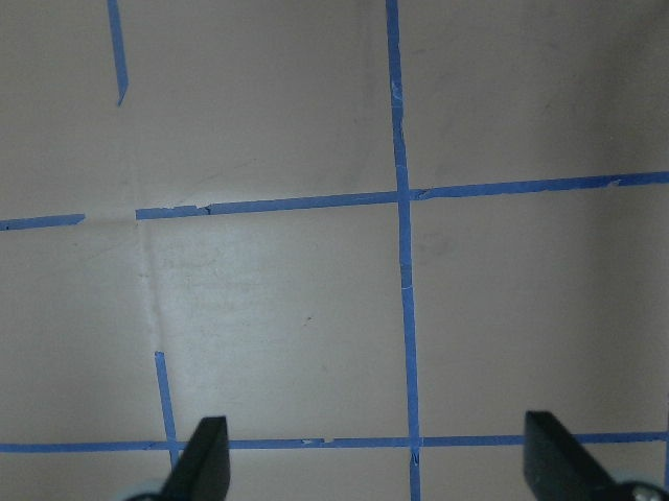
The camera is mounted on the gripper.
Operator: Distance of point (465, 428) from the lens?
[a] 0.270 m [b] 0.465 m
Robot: b
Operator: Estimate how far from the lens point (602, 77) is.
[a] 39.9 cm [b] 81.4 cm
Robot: a
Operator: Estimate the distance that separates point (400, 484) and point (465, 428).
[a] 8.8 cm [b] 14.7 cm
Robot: a
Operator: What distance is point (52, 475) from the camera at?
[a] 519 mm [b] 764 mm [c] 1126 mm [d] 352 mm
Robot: a
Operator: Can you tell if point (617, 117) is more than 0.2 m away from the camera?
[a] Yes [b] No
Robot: a
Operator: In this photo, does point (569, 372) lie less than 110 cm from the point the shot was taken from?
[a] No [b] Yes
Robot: b
